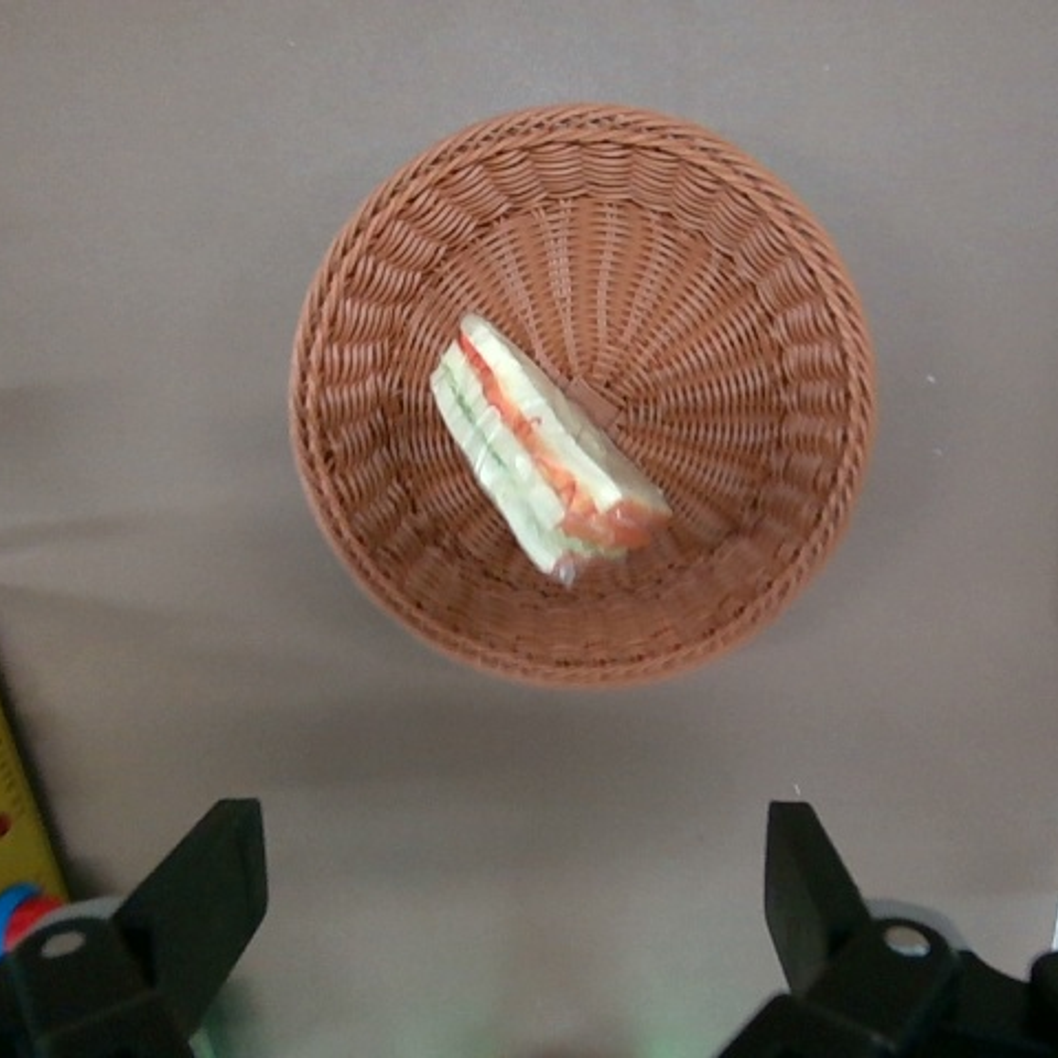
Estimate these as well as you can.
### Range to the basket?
0.448 m

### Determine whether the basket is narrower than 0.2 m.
No

